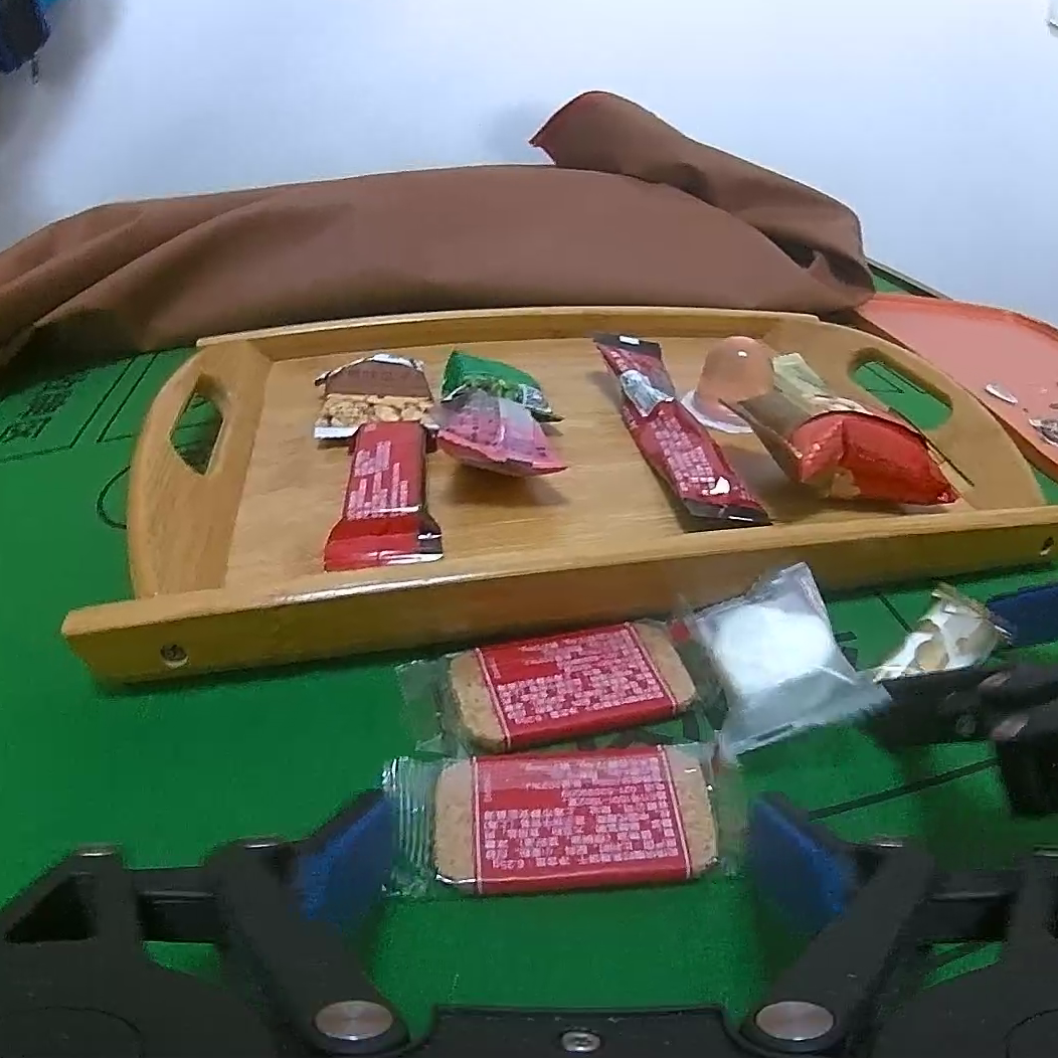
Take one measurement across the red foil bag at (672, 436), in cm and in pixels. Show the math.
Real span ≈ 2.6 cm
Edge pixels: (644, 455), (697, 420)
Span in the image = sqrt((697 - 644)^2 + (455 - 420)^2) = 64 px
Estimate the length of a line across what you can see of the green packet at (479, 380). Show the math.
Real span ≈ 4.4 cm
Edge pixels: (443, 373), (545, 395)
Span in the image = sqrt((545 - 443)^2 + (395 - 373)^2) = 104 px
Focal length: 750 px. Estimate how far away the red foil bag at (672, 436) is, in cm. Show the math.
Depth = focal length * real span / span in the image = 750 * 2.6 / 64 = 30.5 cm
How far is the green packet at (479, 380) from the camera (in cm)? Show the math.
Depth = focal length * real span / span in the image = 750 * 4.4 / 104 = 31.7 cm
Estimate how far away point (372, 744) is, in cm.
18.9
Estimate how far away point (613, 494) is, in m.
0.276
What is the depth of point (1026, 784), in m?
0.120
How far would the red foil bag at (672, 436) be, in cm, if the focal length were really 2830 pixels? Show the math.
Depth = focal length * real span / span in the image = 2830 * 2.6 / 64 = 115.0 cm
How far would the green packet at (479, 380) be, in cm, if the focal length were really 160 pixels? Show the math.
Depth = focal length * real span / span in the image = 160 * 4.4 / 104 = 6.8 cm
